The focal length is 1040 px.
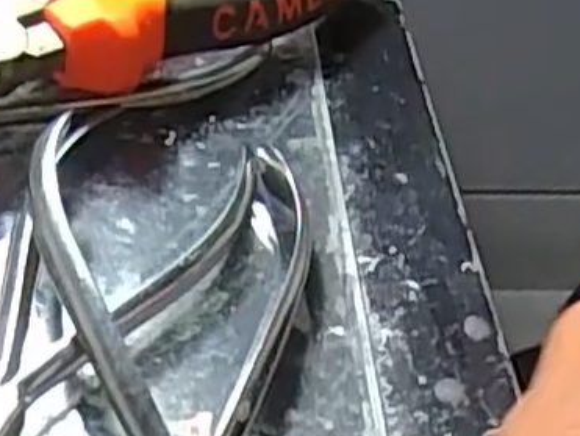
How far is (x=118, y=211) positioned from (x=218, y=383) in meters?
0.05

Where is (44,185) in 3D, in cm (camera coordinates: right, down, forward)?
(-5.2, -0.7, 21.9)

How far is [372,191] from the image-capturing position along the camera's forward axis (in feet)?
0.87

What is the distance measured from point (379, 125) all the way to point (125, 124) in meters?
0.07

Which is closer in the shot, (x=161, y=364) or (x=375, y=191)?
(x=161, y=364)

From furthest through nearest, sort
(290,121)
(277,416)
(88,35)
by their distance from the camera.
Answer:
(290,121), (88,35), (277,416)

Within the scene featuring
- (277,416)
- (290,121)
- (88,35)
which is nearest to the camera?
(277,416)

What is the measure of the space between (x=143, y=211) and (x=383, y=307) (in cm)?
6.1

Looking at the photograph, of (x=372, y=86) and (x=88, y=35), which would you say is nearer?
(x=88, y=35)

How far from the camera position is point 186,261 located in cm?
22.5

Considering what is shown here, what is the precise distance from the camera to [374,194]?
266 millimetres

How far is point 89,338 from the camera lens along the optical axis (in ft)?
0.66

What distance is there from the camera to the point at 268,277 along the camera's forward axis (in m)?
0.24

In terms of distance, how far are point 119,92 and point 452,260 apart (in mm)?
92

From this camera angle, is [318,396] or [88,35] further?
[88,35]

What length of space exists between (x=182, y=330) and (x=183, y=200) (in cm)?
4.1

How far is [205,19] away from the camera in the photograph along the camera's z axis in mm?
269

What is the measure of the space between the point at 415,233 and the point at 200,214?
0.173ft

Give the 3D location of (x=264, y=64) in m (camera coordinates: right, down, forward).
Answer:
(-0.007, -0.042, 0.286)

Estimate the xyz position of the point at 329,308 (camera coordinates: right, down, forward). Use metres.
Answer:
(0.009, 0.020, 0.236)

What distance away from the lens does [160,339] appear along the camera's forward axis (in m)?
0.22

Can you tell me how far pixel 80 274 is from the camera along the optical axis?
0.20 m

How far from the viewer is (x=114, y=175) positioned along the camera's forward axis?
0.26 m
